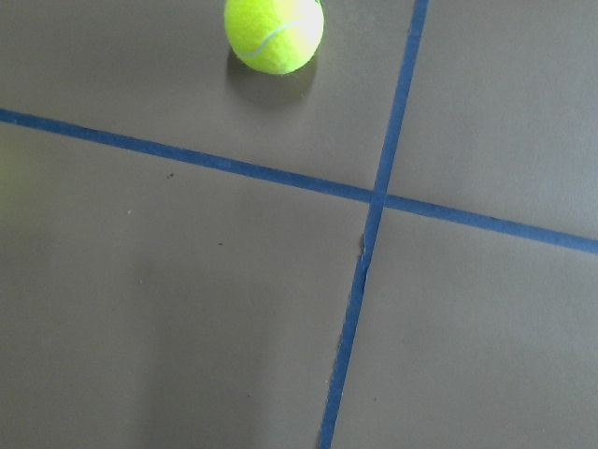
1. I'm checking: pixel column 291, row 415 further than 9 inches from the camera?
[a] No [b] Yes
b
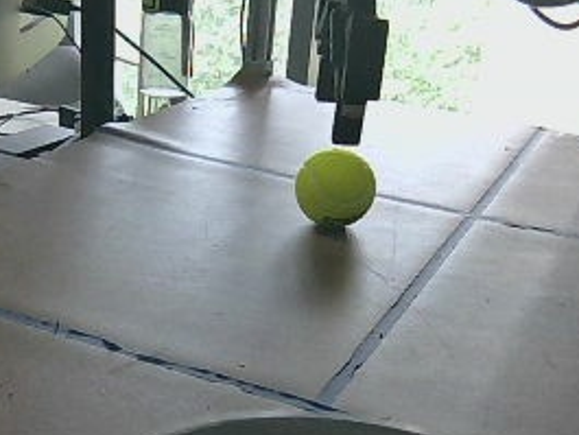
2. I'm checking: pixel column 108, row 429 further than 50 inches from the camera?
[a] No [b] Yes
a
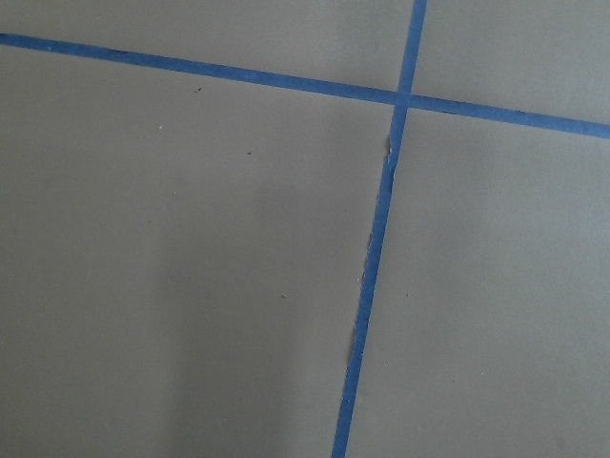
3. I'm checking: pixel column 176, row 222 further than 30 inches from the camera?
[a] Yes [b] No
b
